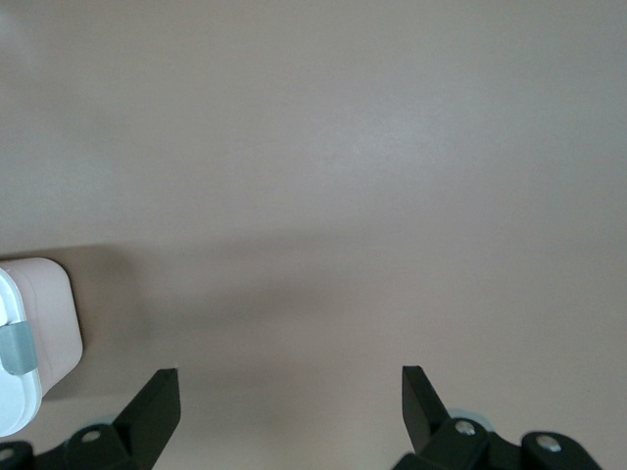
Camera-to-surface at 98,25 range?
Answer:
It's 0.555 m away.
Camera-to-surface at 414,171 range?
Answer:
It's 0.568 m away.
Camera-to-surface at 23,50 range?
Answer:
It's 0.564 m away.
Camera-to-surface at 491,141 range?
Answer:
It's 0.556 m away.
Camera-to-surface at 105,353 range?
Answer:
It's 0.630 m away.
Camera-to-surface at 280,247 range?
Answer:
It's 0.593 m away.
